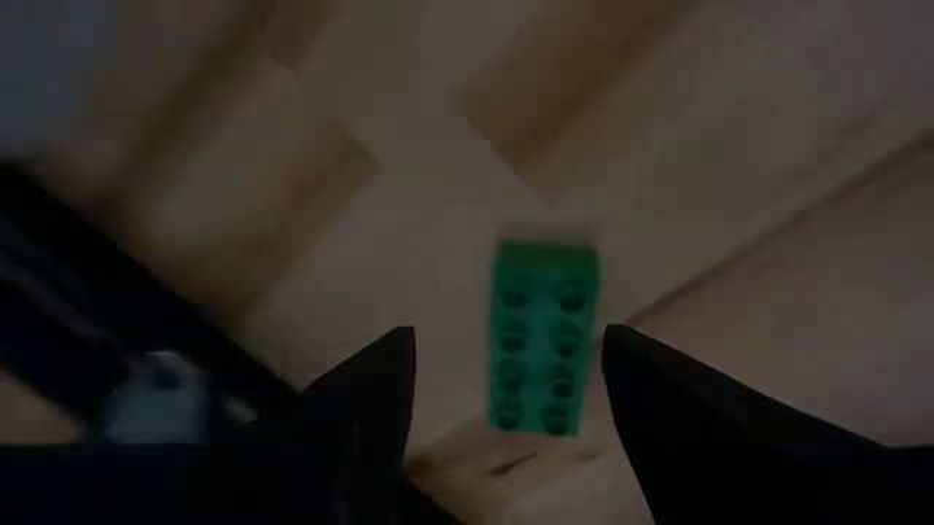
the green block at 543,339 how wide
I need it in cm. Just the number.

3

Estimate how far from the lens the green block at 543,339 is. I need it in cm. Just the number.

15

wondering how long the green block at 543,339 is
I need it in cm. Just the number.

7

